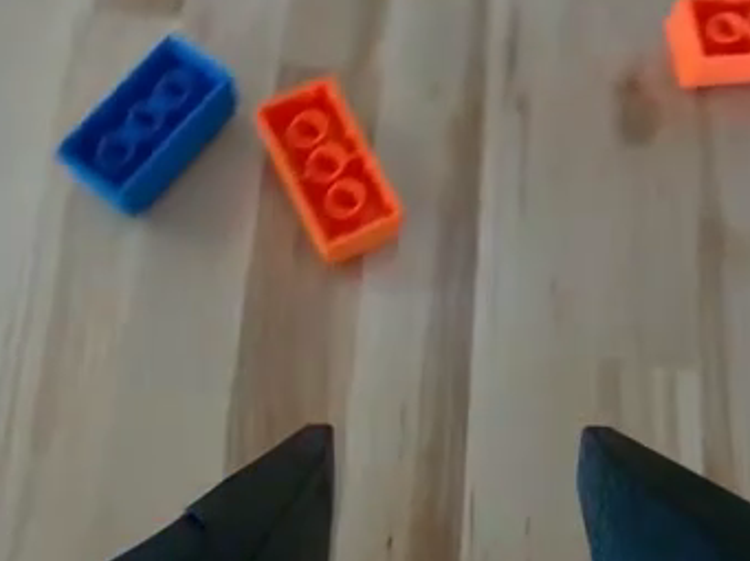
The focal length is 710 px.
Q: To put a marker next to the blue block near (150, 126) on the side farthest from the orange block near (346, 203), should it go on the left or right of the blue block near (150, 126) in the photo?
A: left
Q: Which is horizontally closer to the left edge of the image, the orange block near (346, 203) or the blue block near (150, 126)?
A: the blue block
